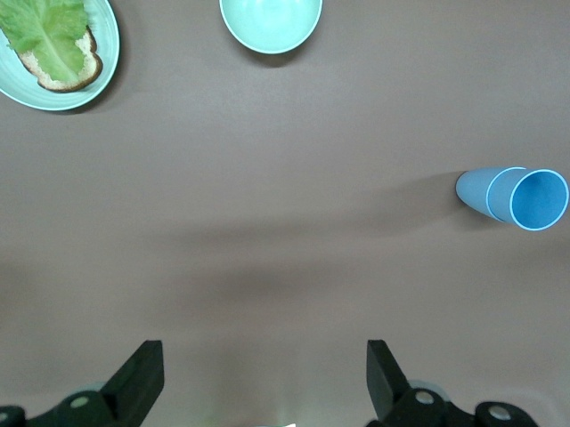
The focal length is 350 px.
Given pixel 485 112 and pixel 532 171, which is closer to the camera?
pixel 532 171

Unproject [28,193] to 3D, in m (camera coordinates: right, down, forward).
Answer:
(-0.404, -0.037, 0.532)

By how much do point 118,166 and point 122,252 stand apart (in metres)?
0.138

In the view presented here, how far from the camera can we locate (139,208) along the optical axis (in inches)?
21.57

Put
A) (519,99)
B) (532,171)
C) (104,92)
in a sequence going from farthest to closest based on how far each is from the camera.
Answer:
(519,99), (104,92), (532,171)

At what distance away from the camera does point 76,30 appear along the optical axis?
0.472 m

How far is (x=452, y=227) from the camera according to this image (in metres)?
0.588

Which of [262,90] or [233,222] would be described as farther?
[233,222]

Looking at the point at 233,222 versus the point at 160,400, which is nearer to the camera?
the point at 233,222

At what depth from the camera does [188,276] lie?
0.576m

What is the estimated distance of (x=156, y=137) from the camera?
52.8 cm

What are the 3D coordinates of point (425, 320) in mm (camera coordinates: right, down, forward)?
(248, 187, 621)

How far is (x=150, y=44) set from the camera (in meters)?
0.501

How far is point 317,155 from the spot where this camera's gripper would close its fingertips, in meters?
0.421

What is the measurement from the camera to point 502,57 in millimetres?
536

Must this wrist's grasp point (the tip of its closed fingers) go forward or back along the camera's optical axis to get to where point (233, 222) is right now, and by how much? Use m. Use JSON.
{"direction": "forward", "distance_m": 0.398}

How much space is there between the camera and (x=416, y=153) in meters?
0.558

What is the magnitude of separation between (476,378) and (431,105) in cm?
51.5

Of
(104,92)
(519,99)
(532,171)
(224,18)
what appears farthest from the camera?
(519,99)

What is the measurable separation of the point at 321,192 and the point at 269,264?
0.148 m

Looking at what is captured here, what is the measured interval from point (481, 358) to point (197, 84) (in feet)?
2.282

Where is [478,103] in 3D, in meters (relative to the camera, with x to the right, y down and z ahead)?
(0.306, -0.182, 0.548)

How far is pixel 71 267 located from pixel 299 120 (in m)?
0.439

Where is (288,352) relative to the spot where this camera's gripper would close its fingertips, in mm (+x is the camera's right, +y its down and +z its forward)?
(11, 180, 452)

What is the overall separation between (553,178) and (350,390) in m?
0.481

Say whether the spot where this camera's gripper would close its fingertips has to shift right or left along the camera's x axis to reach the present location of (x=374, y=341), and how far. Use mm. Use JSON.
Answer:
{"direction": "right", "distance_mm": 47}

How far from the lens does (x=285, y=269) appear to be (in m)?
0.583
